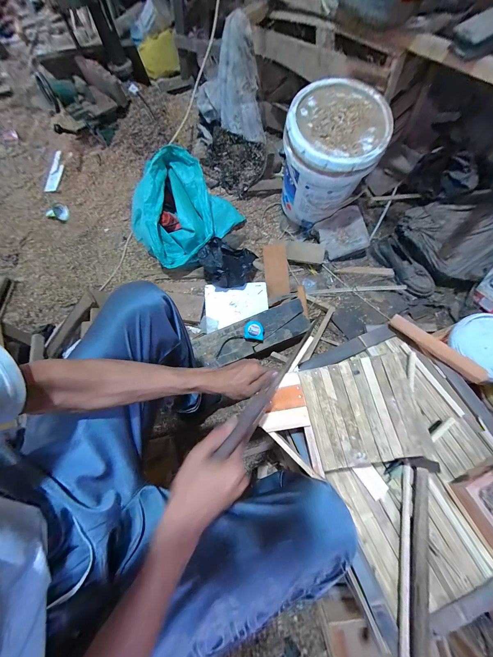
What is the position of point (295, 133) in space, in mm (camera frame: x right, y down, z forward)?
(143, -567, 696)

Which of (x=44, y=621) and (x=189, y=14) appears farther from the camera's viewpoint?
(x=189, y=14)

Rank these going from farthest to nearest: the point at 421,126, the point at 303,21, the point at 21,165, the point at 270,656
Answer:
1. the point at 21,165
2. the point at 421,126
3. the point at 303,21
4. the point at 270,656

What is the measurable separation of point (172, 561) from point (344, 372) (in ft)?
1.084

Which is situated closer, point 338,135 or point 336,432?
point 336,432

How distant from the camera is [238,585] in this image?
264 mm

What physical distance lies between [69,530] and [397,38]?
1249 mm

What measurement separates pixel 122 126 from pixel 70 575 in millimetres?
1445

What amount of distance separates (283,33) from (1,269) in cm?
140.8

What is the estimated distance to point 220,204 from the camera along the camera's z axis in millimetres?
1037

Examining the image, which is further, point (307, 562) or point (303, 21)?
point (303, 21)

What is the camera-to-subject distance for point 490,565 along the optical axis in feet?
1.140

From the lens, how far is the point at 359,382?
0.396m

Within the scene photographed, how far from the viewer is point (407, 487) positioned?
0.379 meters

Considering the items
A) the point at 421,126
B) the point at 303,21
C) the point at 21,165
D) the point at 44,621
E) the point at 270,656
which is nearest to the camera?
the point at 44,621

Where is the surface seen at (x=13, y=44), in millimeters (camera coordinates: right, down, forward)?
(-1520, -1858, 1569)

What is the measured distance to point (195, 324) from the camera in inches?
34.01

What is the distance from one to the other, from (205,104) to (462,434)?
1.365m

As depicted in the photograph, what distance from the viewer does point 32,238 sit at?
3.296 ft

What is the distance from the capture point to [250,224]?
1014mm

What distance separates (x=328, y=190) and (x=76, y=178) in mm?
1097

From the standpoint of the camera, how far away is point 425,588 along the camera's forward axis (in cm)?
32.5

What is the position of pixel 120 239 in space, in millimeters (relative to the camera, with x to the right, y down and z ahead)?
(-534, -377, 1020)
